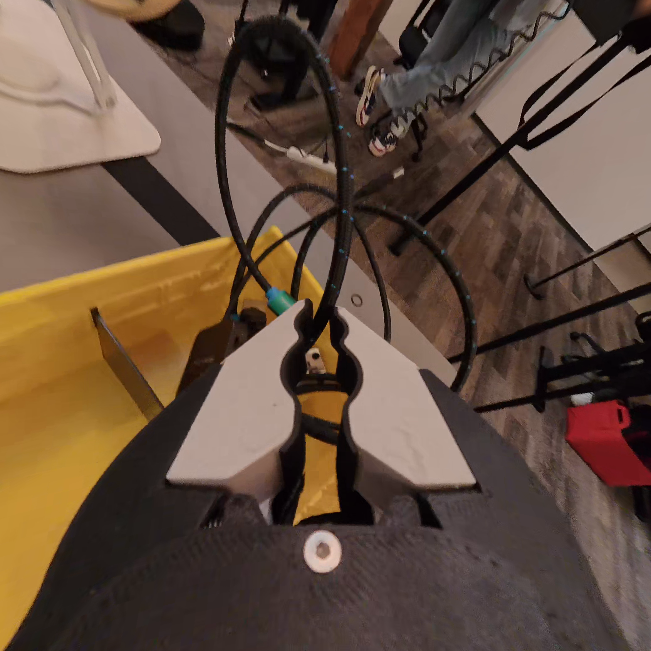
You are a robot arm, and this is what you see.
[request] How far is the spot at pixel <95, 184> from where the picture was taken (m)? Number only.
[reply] 0.308
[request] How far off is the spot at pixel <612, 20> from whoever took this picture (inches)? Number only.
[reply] 36.2
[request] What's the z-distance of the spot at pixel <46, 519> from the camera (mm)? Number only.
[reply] 192
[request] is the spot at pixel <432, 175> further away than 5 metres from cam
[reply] No.
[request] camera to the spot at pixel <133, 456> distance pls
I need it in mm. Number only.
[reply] 66
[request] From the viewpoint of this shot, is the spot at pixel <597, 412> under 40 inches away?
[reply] No.
